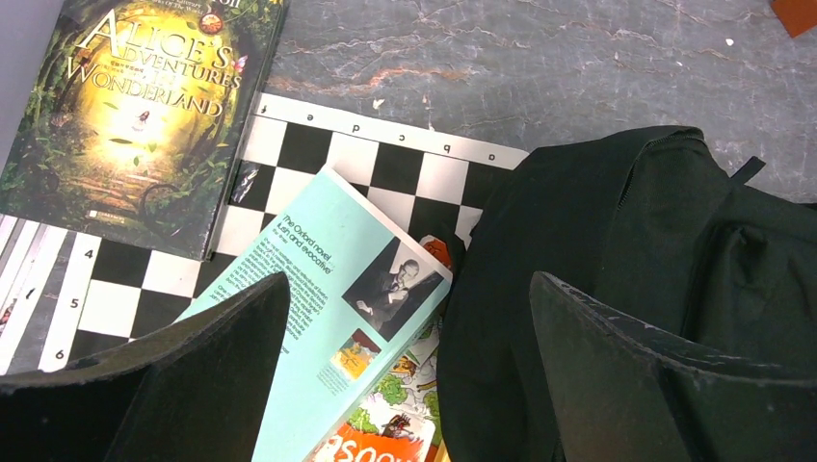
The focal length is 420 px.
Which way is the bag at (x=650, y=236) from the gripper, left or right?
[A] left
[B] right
[B]
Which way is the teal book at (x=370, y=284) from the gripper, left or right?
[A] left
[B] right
[A]
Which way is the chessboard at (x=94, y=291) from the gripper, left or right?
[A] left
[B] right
[A]
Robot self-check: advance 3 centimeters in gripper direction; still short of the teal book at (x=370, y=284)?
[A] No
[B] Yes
[B]
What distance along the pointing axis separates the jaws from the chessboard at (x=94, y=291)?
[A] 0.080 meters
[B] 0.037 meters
[A]
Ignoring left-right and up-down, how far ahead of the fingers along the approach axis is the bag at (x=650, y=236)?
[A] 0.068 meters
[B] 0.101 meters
[B]
